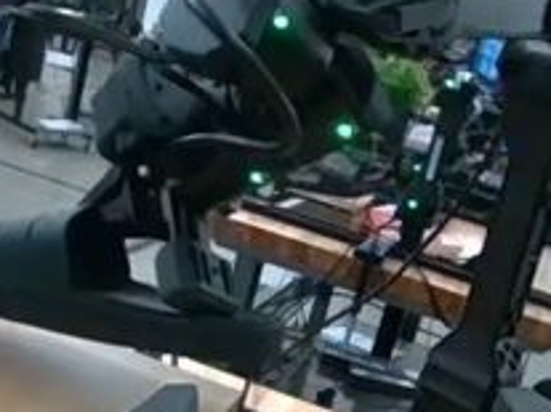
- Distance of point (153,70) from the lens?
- 17.6 inches
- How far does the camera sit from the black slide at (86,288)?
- 19.6 inches
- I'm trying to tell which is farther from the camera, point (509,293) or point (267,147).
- point (509,293)
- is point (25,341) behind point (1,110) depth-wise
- no
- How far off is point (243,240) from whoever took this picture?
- 74.0 inches
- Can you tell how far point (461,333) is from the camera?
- 28.1 inches
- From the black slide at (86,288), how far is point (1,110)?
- 218.3 inches
